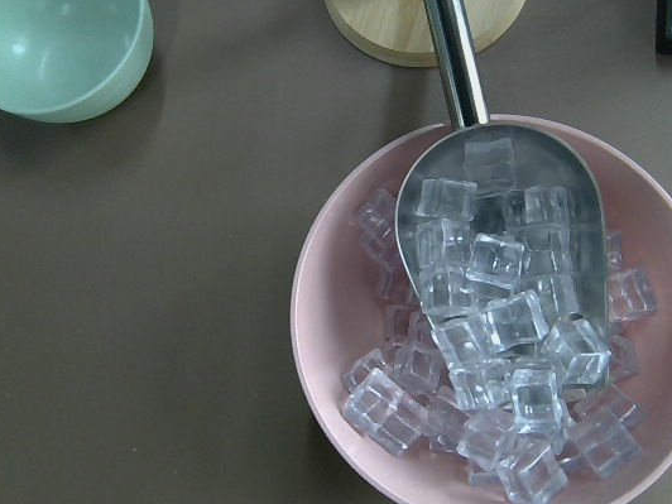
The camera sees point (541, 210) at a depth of 28.8 centimetres.
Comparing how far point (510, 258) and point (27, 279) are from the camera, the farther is point (27, 279).
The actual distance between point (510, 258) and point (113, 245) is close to 27.8 centimetres.
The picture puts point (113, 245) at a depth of 41.8 centimetres.
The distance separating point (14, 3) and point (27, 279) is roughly 19.9 centimetres.
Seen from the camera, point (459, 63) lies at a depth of 27.3 centimetres.
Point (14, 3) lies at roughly 42.8 centimetres from the camera.
